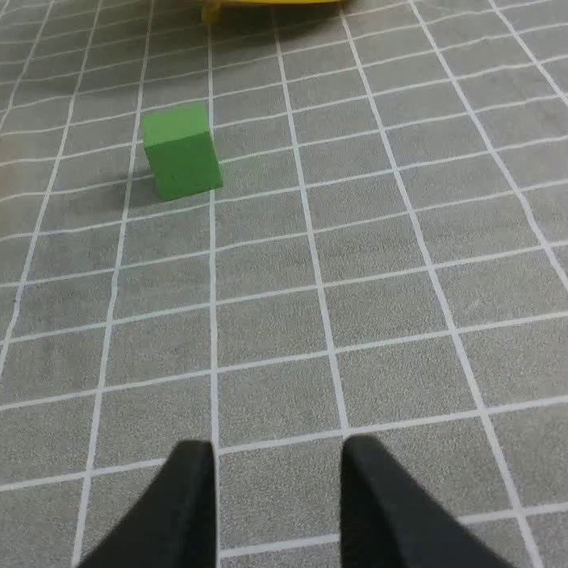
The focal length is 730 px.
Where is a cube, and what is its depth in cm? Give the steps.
Position in the image: (177, 130)
Edges: (171, 109), (190, 195)
Span in the image = √((190 - 171)² + (195 - 109)²) = 88 px
Physical span ≈ 4.7 cm
Depth = focal length × physical span / span in the image = 730 × 4.7 / 88 = 39.0 cm
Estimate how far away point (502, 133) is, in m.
0.383
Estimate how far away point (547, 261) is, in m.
0.309
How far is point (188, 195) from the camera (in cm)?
40.0
